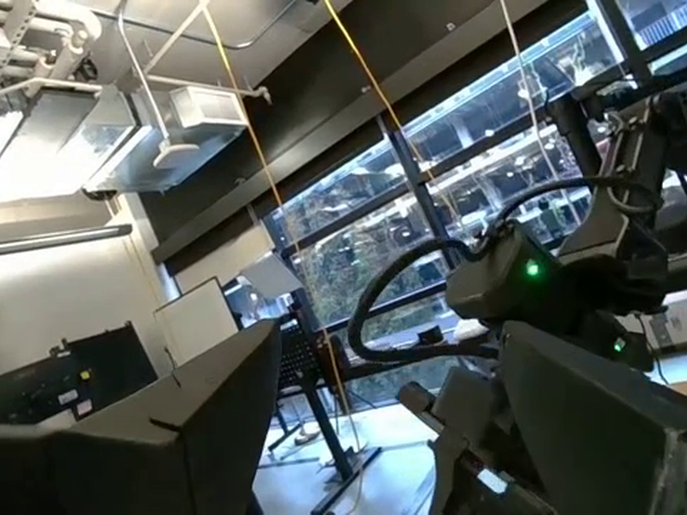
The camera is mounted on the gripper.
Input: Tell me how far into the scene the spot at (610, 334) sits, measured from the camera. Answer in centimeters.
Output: Estimated at 31.0 cm.
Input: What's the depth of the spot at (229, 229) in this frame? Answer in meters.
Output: Close to 3.959 m.
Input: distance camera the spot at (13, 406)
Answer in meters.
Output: It's about 2.402 m away.
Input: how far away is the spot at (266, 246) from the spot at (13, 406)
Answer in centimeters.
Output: 199.9 cm or so.
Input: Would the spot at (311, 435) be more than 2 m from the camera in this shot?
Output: Yes.
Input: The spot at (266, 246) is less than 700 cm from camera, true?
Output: Yes.
